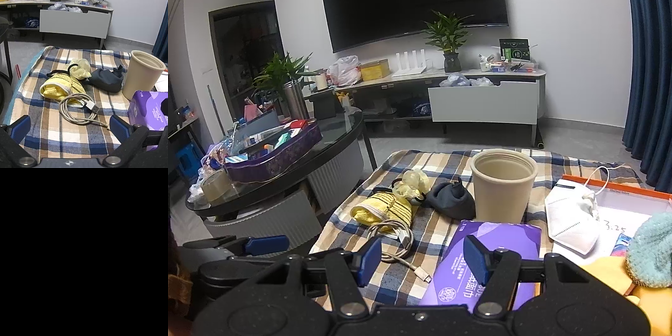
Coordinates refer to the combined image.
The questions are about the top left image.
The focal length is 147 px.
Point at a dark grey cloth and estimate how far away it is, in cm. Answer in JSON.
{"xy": [107, 78], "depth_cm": 32.3}
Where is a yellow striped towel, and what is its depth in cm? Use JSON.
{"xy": [59, 88], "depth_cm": 28.7}
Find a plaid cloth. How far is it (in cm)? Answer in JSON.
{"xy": [71, 138], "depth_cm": 23.8}
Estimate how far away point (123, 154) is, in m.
0.061
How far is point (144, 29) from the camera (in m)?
1.574
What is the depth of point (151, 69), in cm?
26.2
